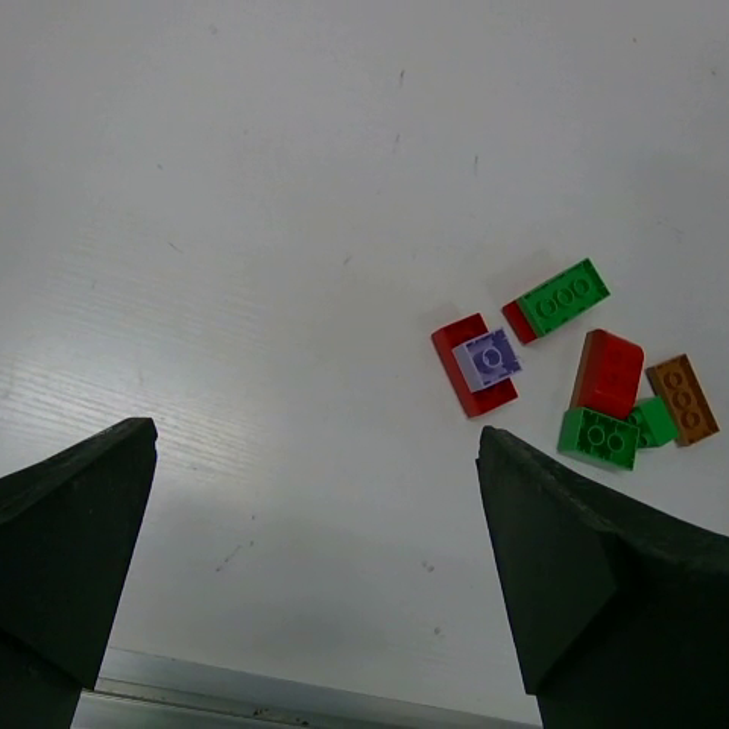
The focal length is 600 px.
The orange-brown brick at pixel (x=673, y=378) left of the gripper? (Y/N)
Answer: N
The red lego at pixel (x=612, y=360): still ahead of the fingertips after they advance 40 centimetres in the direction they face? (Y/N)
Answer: N
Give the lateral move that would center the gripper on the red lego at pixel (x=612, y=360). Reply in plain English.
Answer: The off-center distance of the red lego at pixel (x=612, y=360) from the gripper centerline is 19.8 centimetres right.
